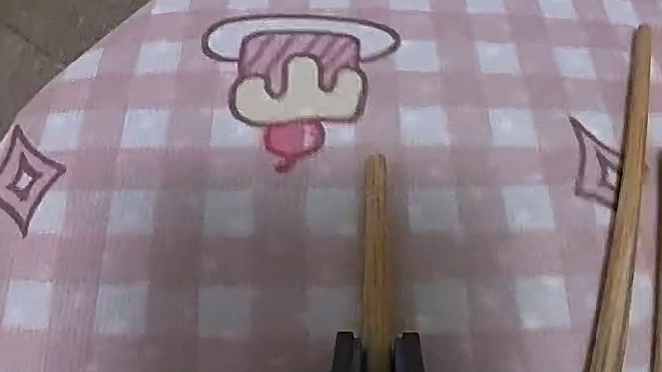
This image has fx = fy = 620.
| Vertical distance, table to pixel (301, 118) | 0 cm |
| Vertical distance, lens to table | 13 cm |
